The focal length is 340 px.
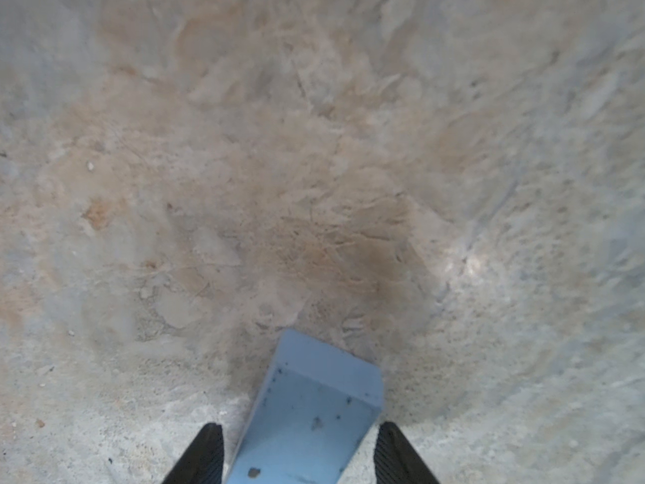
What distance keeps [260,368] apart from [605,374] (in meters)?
0.091

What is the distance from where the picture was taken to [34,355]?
0.107 meters

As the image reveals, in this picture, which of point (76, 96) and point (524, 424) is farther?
point (524, 424)

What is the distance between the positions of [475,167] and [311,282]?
46 mm

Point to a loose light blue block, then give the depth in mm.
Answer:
(314, 394), 83 mm

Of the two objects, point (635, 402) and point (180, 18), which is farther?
point (635, 402)

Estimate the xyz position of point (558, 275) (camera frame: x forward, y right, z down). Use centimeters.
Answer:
(8.4, 5.5, 0.7)

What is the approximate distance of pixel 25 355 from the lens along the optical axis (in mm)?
107

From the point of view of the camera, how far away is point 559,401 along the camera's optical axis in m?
0.096

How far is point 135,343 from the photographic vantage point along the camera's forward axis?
10.2 cm

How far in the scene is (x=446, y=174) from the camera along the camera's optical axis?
0.256 ft

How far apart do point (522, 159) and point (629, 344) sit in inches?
2.06

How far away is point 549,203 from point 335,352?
6.1 centimetres

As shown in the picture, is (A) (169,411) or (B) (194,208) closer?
(B) (194,208)

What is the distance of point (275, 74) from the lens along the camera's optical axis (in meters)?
0.074

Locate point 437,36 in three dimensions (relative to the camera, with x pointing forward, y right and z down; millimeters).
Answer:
(69, 23, -38)

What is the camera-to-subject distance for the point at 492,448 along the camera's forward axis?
0.338ft

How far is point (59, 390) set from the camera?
0.365 ft
